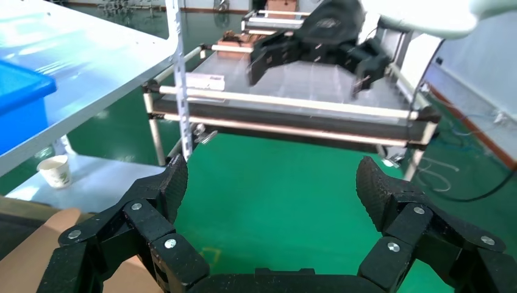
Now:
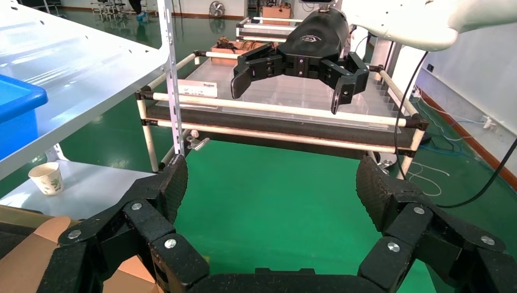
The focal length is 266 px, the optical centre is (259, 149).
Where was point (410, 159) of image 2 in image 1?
[421, 153]
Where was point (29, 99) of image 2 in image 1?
[38, 87]
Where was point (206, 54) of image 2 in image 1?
[212, 47]
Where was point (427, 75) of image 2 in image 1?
[435, 69]
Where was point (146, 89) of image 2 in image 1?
[152, 82]
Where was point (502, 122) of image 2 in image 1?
[513, 117]
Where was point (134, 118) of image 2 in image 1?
[140, 112]
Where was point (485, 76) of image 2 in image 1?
[497, 69]
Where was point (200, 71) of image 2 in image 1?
[207, 64]
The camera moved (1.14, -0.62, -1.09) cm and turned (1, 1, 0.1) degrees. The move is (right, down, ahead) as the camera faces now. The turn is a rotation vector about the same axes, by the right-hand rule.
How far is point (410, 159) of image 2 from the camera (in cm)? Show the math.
Match in image 1: (421, 153)
Lens distortion: small
Without the rotation = (421, 153) rotated by (-1, -1, -0.1) degrees = (415, 157)
Disparity in x = 415 - 410 = 5 px, too small to triangulate
Depth: about 99.8 cm
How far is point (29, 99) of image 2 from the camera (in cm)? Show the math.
Match in image 1: (38, 87)
Lens distortion: small
Without the rotation = (38, 87) rotated by (-1, -1, -0.1) degrees = (31, 91)
Disparity in y = 91 - 99 = -8 px, too small to triangulate
Depth: about 30.2 cm
